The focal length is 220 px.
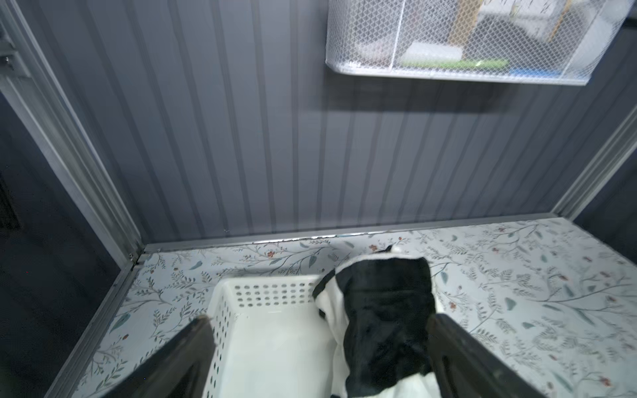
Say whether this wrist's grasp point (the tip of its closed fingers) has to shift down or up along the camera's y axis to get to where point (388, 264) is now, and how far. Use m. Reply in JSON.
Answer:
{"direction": "down", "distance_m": 0.032}

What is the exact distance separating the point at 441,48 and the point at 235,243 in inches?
19.97

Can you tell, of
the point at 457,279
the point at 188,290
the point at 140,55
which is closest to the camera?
the point at 140,55

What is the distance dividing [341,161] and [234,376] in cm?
39.8

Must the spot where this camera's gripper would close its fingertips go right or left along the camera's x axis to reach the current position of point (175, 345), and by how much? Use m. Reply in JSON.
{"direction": "left", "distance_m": 0.048}

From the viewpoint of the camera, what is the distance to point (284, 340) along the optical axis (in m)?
0.363

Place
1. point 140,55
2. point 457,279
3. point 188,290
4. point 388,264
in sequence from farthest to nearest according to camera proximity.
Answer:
1. point 457,279
2. point 188,290
3. point 140,55
4. point 388,264

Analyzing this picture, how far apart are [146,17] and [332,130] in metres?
0.325

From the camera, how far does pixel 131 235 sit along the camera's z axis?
48.0 cm

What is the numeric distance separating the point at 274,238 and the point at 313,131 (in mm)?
254

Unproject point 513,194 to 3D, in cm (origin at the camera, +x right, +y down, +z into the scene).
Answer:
(54.6, -1.1, 62.1)

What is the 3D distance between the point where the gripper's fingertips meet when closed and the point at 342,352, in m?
0.244

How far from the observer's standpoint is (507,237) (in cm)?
56.1

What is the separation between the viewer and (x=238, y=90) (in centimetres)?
38.5

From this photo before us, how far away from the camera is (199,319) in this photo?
90mm

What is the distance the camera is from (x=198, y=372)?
8.5cm

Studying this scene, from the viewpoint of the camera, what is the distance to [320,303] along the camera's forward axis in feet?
1.093

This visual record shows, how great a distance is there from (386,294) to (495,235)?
0.466 m

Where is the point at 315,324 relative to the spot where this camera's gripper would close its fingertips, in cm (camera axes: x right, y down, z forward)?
(-0.4, 15.3, 29.0)

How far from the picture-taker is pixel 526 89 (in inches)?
18.26

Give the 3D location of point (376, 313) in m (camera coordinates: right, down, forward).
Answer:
(0.071, 0.130, 0.269)

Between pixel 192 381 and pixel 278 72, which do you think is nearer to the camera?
pixel 192 381

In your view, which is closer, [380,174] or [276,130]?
[276,130]

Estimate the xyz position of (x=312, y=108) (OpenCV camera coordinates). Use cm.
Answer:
(-1.0, -15.8, 42.0)

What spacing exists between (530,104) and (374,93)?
1.181 feet

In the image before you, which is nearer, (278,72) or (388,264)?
(388,264)

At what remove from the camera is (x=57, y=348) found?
0.327 meters
